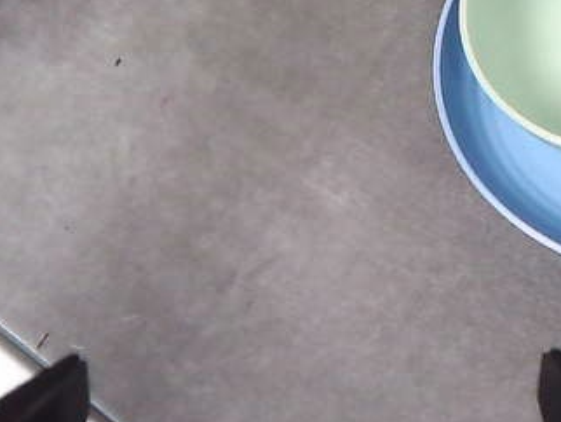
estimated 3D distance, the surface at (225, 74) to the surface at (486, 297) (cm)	18
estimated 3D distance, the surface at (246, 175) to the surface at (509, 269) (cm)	14
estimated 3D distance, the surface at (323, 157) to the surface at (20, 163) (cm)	18
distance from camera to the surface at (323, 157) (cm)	39
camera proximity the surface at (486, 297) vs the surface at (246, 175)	surface at (486, 297)
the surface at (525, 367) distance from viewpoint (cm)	32
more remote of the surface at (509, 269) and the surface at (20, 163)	surface at (20, 163)
